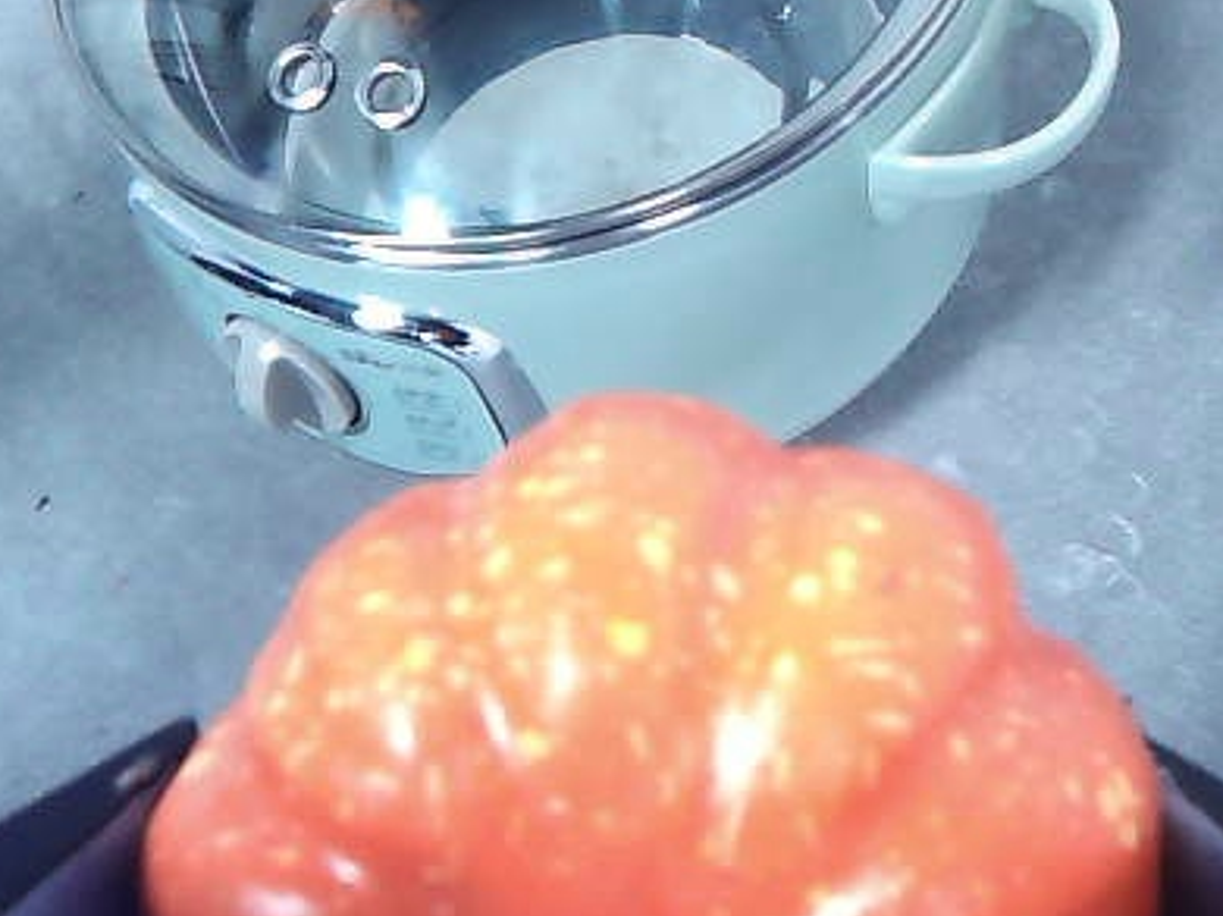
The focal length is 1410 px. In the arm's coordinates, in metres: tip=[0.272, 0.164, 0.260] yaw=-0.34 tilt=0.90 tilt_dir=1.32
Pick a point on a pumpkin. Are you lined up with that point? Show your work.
Pumpkin: at (663, 770)
Where the gripper would land, going straight down: (654, 758)
Gap right in the image ~ 0.005 m
Gap up in the image ~ -0.016 m
Image right, in the arm's axes = (cos(yaw), sin(yaw)) = (cos(-0.34), sin(-0.34)) = (0.943, -0.333)
Image up, in the arm's axes = (-sin(yaw), cos(yaw)) = (0.333, 0.943)
Move = gap right * image right + gap up * image up = 0.005 * (0.943, -0.333) + (-0.016) * (0.333, 0.943) = (-0.001, -0.017) m
Target = tip + move = (0.272, 0.164) + (-0.001, -0.017) = (0.271, 0.147) m
Distance to move = sqrt((-0.001)**2 + (-0.017)**2) = 0.017 m
Lined up (within 0.02 m)? 0.017 < 0.02, so yes
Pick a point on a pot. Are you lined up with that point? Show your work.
Pot: at (663, 321)
Where the gripper would land, going straight down: (654, 758)
Gap right in the image ~ -0.012 m
Gap up in the image ~ 0.154 m
Image right, in the arm's axes = (cos(yaw), sin(yaw)) = (cos(-0.34), sin(-0.34)) = (0.943, -0.333)
Image up, in the arm's axes = (-sin(yaw), cos(yaw)) = (0.333, 0.943)
Move = gap right * image right + gap up * image up = -0.012 * (0.943, -0.333) + 0.154 * (0.333, 0.943) = (0.040, 0.149) m
Target = tip + move = (0.272, 0.164) + (0.040, 0.149) = (0.312, 0.313) m
Distance to move = sqrt(0.040**2 + 0.149**2) = 0.154 m
Lined up (within 0.02 m)? 0.154 >= 0.02, so no
